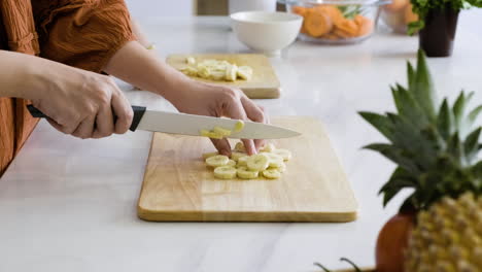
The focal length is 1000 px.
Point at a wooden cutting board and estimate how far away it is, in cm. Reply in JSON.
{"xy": [247, 197], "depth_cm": 113.3}
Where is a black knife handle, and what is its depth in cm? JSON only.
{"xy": [133, 125], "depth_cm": 120.1}
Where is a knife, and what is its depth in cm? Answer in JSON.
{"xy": [196, 124], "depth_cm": 121.6}
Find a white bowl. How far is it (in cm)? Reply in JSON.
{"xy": [266, 30], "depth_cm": 174.2}
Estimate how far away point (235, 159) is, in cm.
123.2
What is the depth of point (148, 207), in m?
1.104
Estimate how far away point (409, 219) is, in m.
0.882
